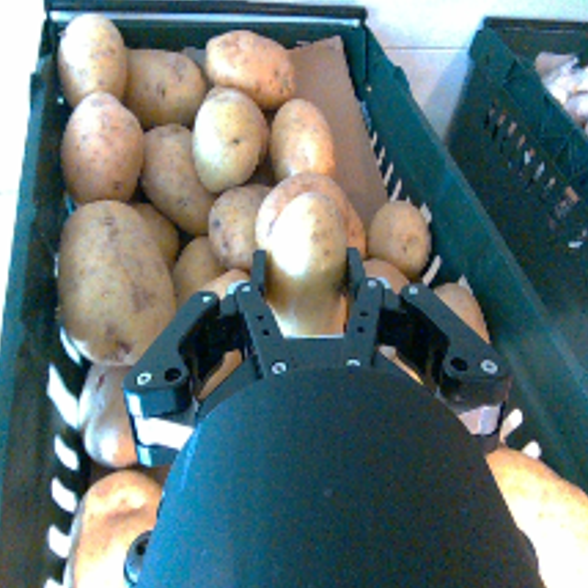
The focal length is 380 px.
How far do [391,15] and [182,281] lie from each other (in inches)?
15.63

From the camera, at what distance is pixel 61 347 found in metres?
0.276

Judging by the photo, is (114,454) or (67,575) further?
(114,454)

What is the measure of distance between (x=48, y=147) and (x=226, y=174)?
0.148 meters

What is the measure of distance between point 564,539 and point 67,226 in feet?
1.248

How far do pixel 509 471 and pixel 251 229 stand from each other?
0.786 ft

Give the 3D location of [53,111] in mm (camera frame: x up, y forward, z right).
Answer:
(125, 334, -219)

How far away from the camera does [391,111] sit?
16.96 inches

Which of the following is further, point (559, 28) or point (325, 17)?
point (559, 28)

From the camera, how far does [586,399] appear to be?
26.0 cm

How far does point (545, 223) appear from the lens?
49.6 centimetres

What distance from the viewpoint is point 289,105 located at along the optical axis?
40.6 cm

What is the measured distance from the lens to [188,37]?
1.410ft

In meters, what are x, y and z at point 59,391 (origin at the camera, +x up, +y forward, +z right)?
(-0.051, 0.260, -0.165)

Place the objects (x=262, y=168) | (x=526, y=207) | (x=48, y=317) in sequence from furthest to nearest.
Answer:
1. (x=526, y=207)
2. (x=262, y=168)
3. (x=48, y=317)

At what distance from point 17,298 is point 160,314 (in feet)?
0.290

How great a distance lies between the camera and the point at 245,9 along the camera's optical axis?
43.6cm

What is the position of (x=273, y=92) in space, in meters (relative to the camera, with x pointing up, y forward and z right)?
(0.170, 0.419, -0.023)

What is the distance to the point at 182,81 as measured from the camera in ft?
1.305

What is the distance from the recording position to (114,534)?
218mm

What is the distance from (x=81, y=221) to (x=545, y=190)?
540 millimetres

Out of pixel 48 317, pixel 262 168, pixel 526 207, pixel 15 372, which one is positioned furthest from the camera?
pixel 526 207

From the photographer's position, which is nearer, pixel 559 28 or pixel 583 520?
pixel 583 520
